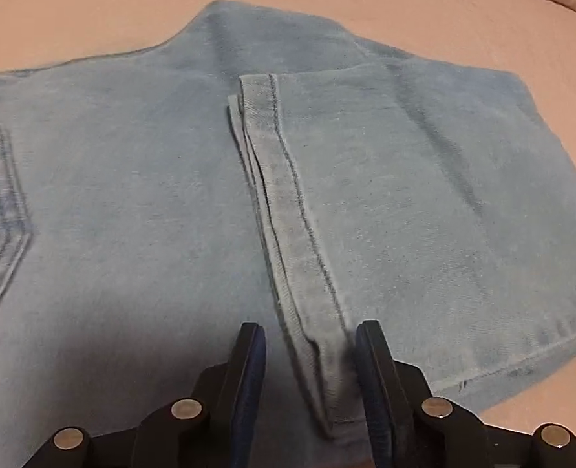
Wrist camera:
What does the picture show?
A folded light blue denim garment lies on a pale pinkish surface, with dark gripper fingers at the bottom edge.
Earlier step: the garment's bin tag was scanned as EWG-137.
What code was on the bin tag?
The bin tag was EWG-137.
Please report the distance between the lens and pixel (130, 50). Answer in a sentence.
Pixel (130, 50) is at a depth of 187mm.
What is the Euclidean distance between the pants at pixel (158, 202) and the doubled leg hem at pixel (293, 241)? Answer in a sentence.
The distance of the pants at pixel (158, 202) from the doubled leg hem at pixel (293, 241) is about 48mm.
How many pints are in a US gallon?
There are 8 pints in a US gallon.
distance from camera to the doubled leg hem at pixel (293, 241)? Answer in a sentence.
The picture puts the doubled leg hem at pixel (293, 241) at a depth of 133mm.
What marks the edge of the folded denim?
A line of stitching runs along its hem.
The pants at pixel (158, 202) closer than 260mm to the lens?
yes
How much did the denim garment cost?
I can't tell its price from the photo.
